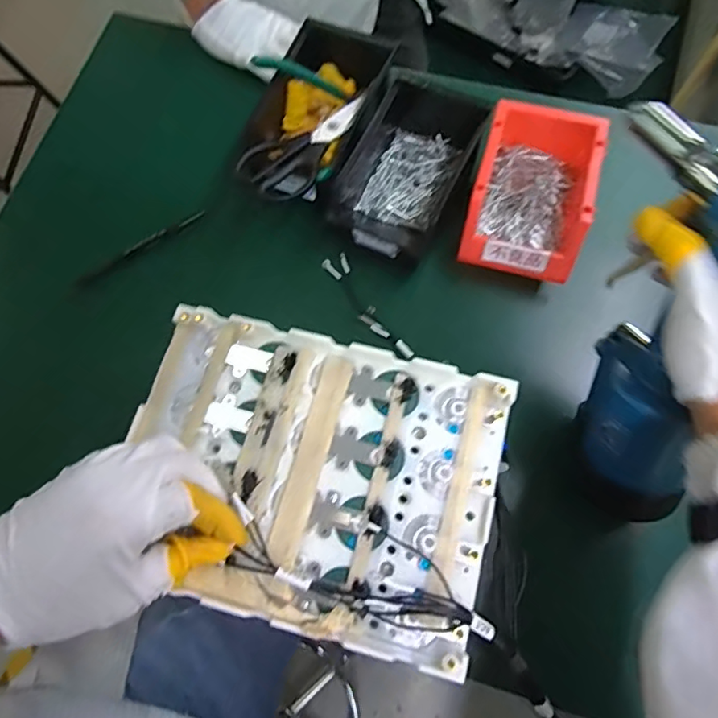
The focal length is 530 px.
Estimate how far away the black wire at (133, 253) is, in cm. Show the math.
Opposite edges: (76, 285), (205, 211)
Physical span ≈ 15.7 cm
Apparent span = sqrt((205 - 76)^2 + (285 - 211)^2) = 149 px
Depth = focal length * physical span / apparent span = 530 * 15.7 / 149 = 55.8 cm
